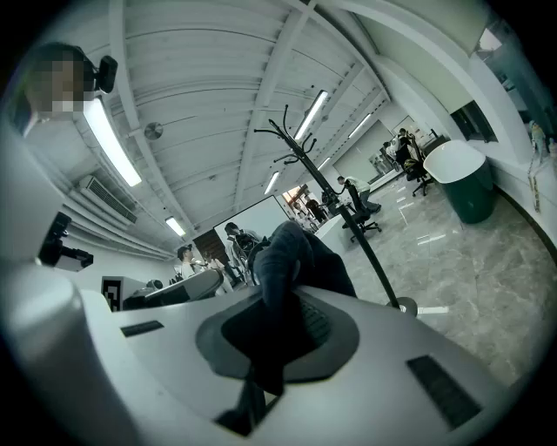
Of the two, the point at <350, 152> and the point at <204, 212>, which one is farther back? the point at <350, 152>
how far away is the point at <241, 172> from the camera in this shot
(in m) 3.20 metres
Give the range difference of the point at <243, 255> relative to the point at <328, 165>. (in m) -3.64 metres
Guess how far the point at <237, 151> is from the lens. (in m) 2.55 metres
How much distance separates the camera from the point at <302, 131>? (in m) 2.61 metres
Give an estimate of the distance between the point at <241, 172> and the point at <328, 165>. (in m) 3.73 metres
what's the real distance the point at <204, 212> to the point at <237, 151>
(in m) 2.36 metres
